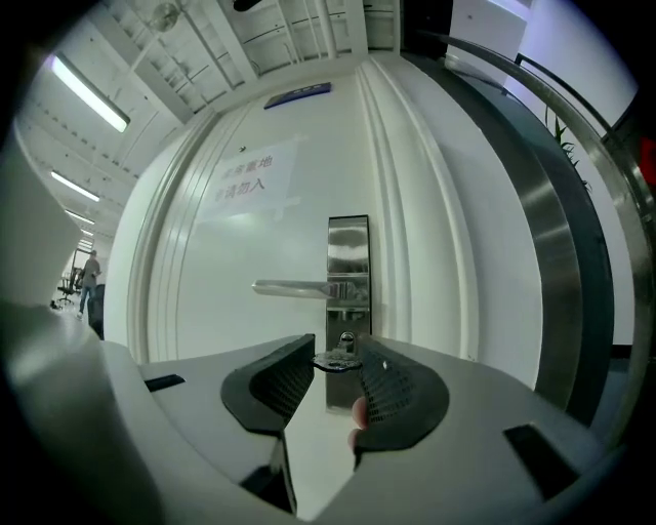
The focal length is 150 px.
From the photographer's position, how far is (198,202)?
0.385m

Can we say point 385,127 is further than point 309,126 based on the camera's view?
No

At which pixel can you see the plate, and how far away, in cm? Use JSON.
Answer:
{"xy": [349, 256], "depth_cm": 23.6}

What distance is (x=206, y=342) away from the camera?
0.264 meters

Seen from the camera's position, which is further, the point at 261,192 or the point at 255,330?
the point at 261,192

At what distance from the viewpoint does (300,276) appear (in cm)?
25.3

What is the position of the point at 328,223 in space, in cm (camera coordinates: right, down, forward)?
(-0.4, -6.6, 26.7)

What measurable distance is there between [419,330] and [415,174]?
0.224 metres

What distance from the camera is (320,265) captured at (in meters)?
0.251

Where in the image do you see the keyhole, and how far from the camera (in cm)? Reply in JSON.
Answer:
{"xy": [346, 338], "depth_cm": 20.6}

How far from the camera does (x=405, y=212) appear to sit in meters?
0.204

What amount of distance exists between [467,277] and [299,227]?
10.59 inches

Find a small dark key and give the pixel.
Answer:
[334, 360]

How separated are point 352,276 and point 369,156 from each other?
256mm

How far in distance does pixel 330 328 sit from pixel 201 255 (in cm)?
35.9

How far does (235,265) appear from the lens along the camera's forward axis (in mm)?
290

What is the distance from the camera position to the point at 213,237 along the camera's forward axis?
0.326 metres

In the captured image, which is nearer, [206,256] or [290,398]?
[290,398]

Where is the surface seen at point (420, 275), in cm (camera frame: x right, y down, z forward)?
(11.3, 1.8, 17.7)

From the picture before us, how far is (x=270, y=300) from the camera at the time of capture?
0.838 feet
